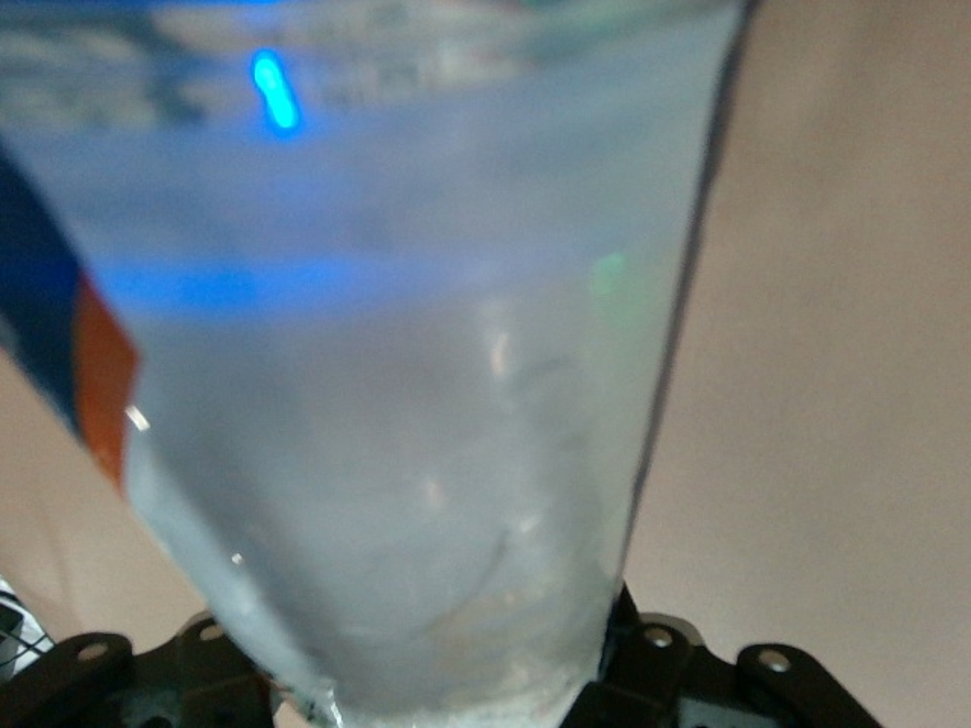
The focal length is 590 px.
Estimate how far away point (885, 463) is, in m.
0.24
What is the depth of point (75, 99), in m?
0.18
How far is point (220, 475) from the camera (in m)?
0.18
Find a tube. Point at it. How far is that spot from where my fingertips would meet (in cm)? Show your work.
Where the fingertips would meet: pixel (453, 592), depth ≈ 16.4 cm
Tube: pixel (410, 381), depth ≈ 19.8 cm
Forward = object depth - fingertip depth = 19.8 - 16.4 = 3.4 cm
Right of the fingertips ≈ -1.7 cm
Down from the fingertips ≈ -5.9 cm
Straight-line distance = √(forward² + right² + down²) = √(3.4² + (-1.7)² + (-5.9)²) = 7.0 cm
